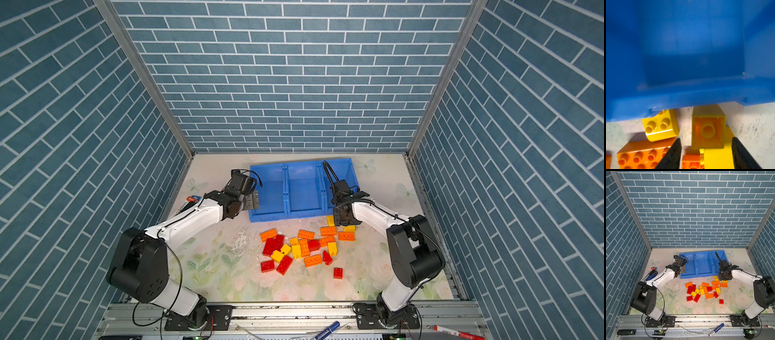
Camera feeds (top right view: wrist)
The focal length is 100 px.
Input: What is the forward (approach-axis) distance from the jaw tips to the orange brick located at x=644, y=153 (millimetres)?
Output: 7
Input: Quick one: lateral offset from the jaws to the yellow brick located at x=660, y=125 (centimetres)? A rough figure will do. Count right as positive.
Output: -5
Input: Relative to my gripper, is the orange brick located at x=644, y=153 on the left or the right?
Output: left
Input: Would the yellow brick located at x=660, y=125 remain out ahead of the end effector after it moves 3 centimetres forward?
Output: Nope.
